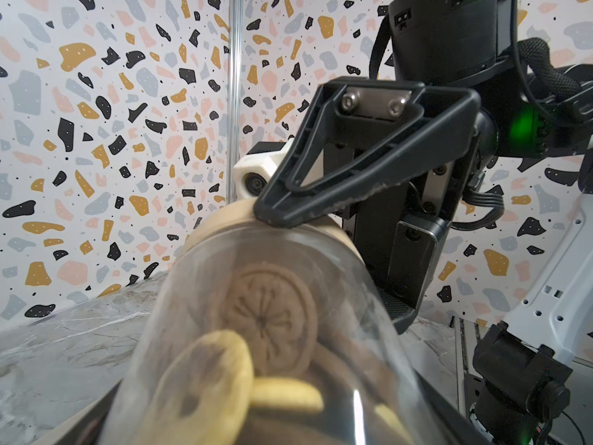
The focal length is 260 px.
<question>Tell me the distance between the camera and the spot at pixel (108, 4). (Unit: centimetres) Digits only.</question>
<answer>51.7</answer>
<question>At what distance from the camera does the spot at pixel (346, 94) appear (centimetres)? Digits only.</question>
<answer>12.0</answer>
<question>If you measured straight from the spot at pixel (108, 4) to the spot at pixel (546, 15) with a ruler, what would you get (centimetres)? Digits only.</question>
<answer>85.7</answer>
<question>Which one is farther, camera-wise: the spot at pixel (75, 86) or the spot at pixel (497, 366)?</question>
<answer>spot at pixel (75, 86)</answer>
<question>Using depth, how far is the spot at pixel (91, 319) from the spot at pixel (75, 86) (centimetres)? Digits only.</question>
<answer>43.6</answer>
<question>What is the depth value of the spot at pixel (85, 140) (centimetres)? Digits only.</question>
<answer>52.2</answer>
<question>What is the depth value of the spot at pixel (91, 319) (centimetres)? Digits only.</question>
<answer>48.4</answer>
<question>How far is the spot at pixel (546, 15) from where the picture was taken (centimetres)? Digits only.</question>
<answer>54.2</answer>
